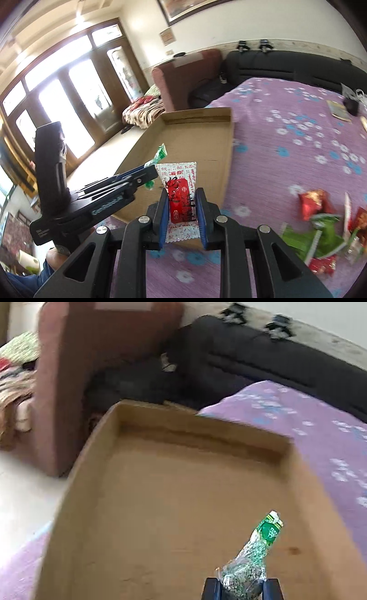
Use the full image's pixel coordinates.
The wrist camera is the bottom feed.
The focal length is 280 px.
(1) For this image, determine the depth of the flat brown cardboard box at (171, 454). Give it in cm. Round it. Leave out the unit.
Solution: 29
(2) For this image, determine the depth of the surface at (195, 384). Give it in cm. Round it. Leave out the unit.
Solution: 153
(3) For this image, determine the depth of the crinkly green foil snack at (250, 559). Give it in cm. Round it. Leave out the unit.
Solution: 12
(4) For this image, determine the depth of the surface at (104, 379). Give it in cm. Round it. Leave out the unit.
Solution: 127
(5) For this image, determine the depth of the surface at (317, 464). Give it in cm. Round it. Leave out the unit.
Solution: 36
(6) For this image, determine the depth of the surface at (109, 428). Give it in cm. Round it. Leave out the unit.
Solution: 26
